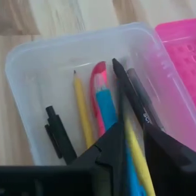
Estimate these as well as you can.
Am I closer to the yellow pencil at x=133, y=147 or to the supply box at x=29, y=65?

Closer one's the yellow pencil.

